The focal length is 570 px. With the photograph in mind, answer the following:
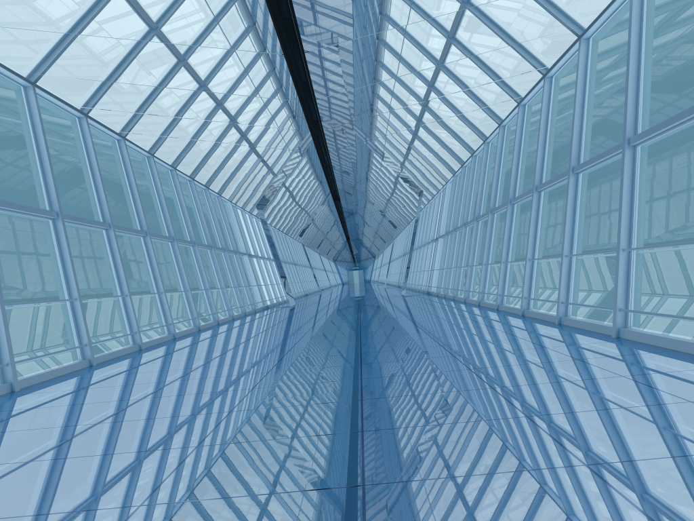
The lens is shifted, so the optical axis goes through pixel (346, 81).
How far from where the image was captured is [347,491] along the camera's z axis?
8.31 ft

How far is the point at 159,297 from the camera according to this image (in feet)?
40.7

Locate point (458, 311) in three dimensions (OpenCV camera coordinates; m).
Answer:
(2.50, 5.14, 12.86)

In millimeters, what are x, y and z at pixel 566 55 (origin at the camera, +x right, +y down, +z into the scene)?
(4059, -473, 10624)

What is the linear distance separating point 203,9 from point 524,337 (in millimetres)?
5616

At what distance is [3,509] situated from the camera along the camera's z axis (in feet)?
8.85

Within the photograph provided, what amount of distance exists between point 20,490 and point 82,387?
3855 millimetres

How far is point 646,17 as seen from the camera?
40656 mm

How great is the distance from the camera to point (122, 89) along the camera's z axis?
31.0 feet

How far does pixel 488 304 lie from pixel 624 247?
276 inches

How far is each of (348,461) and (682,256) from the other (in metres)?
34.0

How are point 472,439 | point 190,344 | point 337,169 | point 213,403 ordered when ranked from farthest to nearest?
point 337,169, point 190,344, point 213,403, point 472,439

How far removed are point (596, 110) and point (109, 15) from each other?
1269 inches

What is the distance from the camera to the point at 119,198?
31400 mm

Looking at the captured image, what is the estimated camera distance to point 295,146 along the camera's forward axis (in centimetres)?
1226

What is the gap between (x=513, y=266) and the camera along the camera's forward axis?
23.7 metres

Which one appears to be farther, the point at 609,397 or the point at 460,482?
the point at 609,397

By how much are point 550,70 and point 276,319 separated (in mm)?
10121

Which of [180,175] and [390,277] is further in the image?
[390,277]

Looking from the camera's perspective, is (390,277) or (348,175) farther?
(390,277)

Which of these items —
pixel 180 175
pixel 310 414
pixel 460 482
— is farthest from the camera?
pixel 180 175

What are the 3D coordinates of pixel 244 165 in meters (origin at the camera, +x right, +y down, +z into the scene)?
(-2.76, 2.27, 15.44)

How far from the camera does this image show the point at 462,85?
10669 mm
